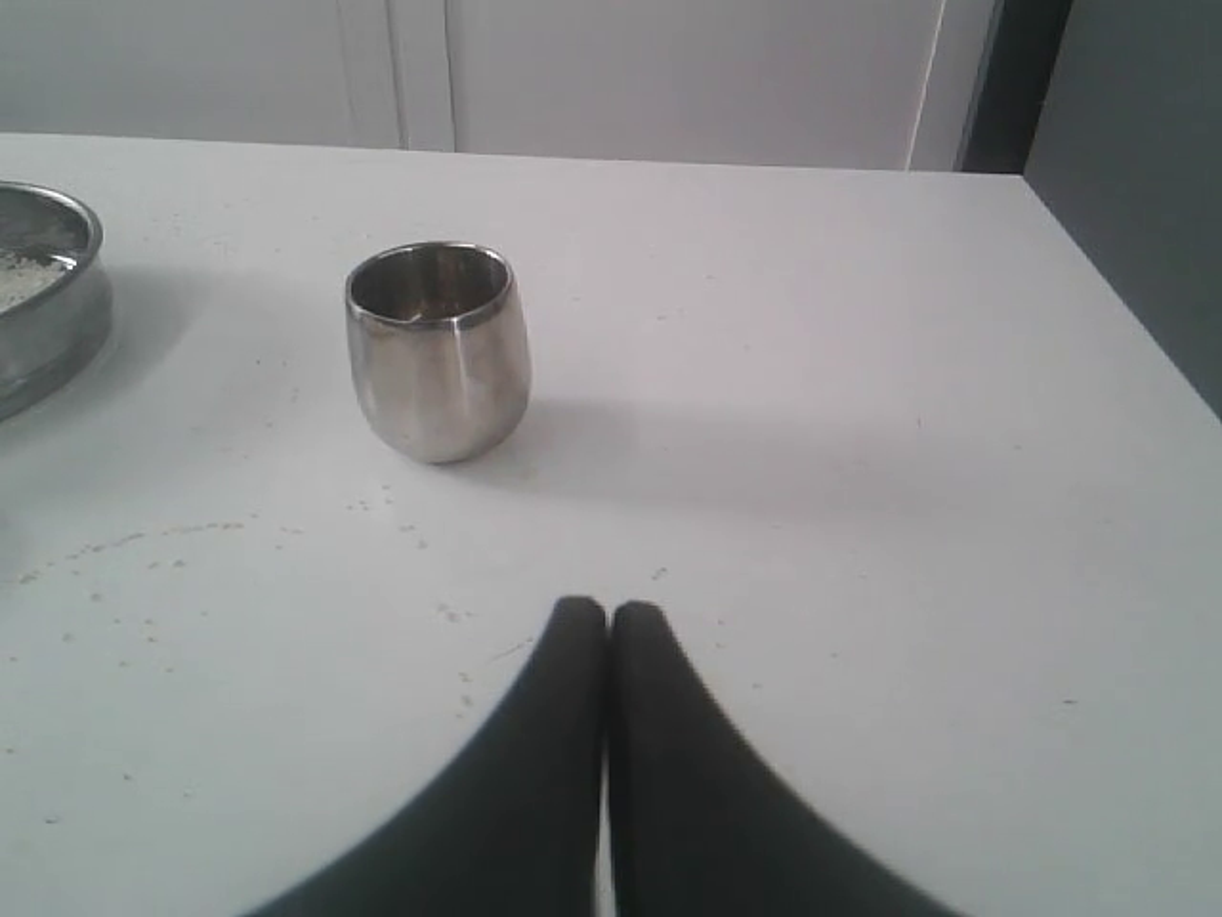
The photo places the steel cup at (436, 354) at a depth of three hundred sixty-three millimetres.
The physical width of the steel cup at (436, 354) comes out to seventy-two millimetres.
